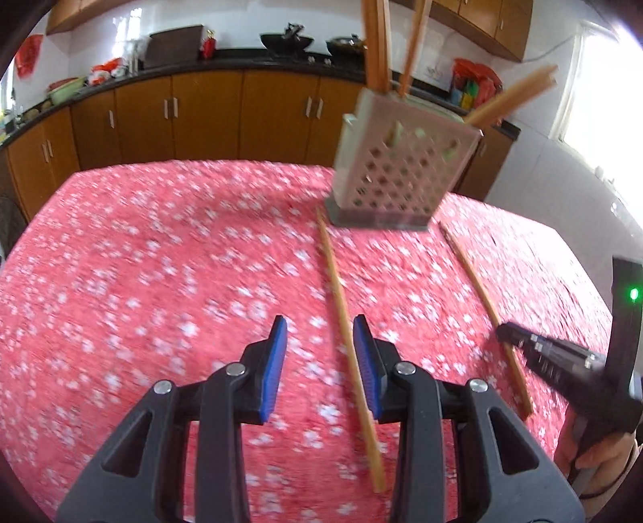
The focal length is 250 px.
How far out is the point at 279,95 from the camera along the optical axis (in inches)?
39.78

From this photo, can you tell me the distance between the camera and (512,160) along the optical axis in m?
1.37

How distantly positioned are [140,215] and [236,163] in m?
0.16

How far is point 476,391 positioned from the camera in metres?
0.06

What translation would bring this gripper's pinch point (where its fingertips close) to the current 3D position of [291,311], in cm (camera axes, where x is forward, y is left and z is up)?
(4.7, 2.1, -0.1)

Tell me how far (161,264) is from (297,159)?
4.182 feet

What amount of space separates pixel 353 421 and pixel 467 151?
0.26 meters

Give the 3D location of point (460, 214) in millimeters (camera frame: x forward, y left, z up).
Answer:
(350, -226, 79)

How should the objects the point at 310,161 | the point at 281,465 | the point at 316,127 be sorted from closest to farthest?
the point at 281,465 → the point at 316,127 → the point at 310,161

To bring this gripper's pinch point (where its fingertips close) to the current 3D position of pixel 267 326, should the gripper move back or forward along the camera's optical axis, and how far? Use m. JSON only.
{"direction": "forward", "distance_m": 0.034}

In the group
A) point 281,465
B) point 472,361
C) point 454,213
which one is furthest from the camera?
point 454,213

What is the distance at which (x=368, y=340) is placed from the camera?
94 millimetres

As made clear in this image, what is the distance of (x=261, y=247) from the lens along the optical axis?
0.22m

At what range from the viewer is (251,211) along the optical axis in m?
0.25

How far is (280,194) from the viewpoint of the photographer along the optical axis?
10.98 inches

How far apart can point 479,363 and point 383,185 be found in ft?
0.62

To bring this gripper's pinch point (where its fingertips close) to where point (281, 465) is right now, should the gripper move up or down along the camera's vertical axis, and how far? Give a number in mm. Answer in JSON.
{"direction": "down", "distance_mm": 79}

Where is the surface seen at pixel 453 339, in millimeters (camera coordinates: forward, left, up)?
(183, -114, -66)

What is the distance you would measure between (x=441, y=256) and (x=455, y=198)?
0.20 meters

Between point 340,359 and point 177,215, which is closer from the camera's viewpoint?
point 340,359

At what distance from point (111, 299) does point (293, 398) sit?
0.16 meters

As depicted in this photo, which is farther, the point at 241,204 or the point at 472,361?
the point at 241,204

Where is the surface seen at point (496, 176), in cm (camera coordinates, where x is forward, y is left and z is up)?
(154.1, -141.9, 69.8)

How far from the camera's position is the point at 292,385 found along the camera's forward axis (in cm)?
14.0

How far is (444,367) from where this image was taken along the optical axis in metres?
0.16

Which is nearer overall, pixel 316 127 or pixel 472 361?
pixel 472 361

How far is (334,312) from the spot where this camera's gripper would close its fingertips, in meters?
0.06
